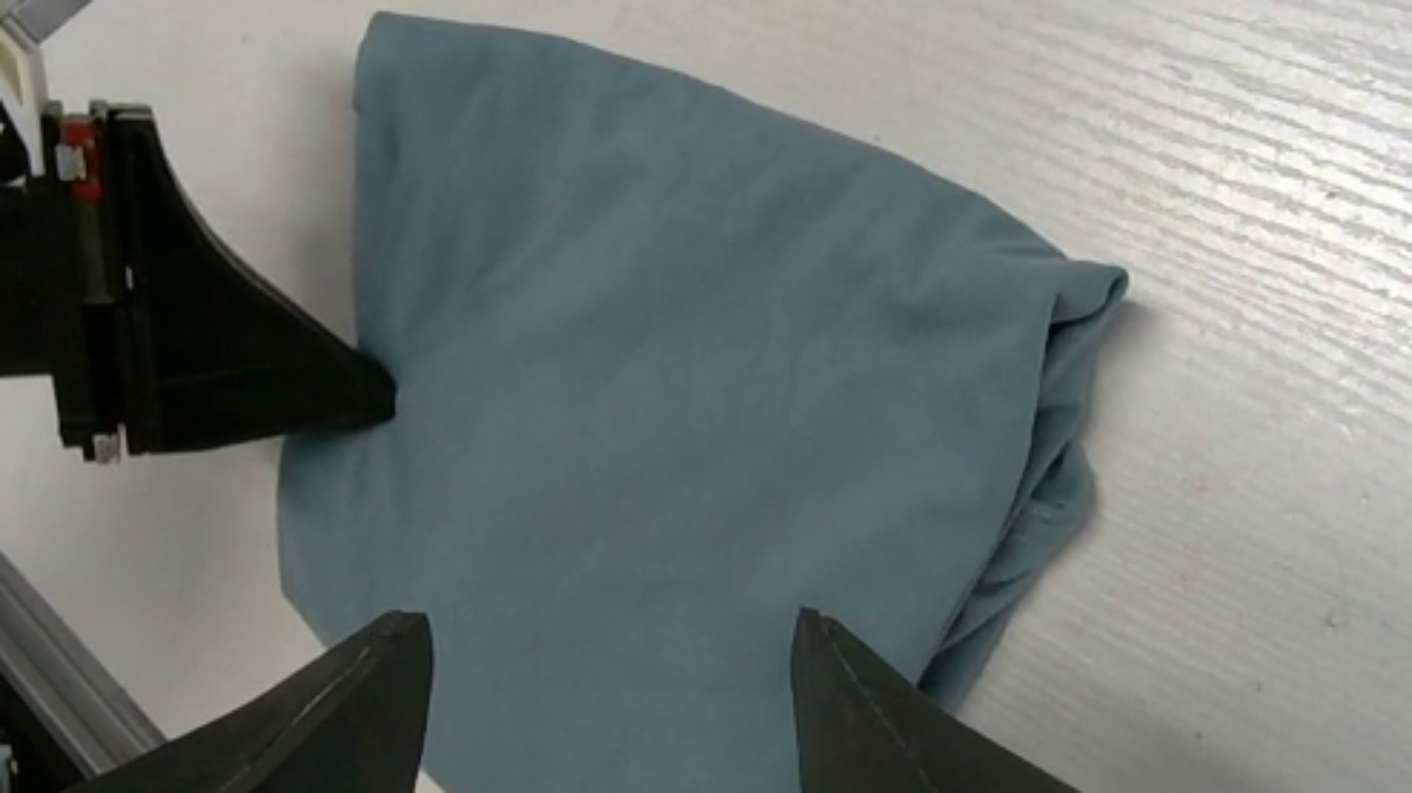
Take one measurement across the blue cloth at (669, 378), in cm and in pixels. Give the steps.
True size ≈ 23.1 cm
Edge pixels: (449, 792), (806, 123)
Size in the image = √((806 - 449)² + (792 - 123)²) = 758 px
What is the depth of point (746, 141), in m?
0.300
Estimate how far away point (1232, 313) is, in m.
0.249
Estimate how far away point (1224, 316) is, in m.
0.250
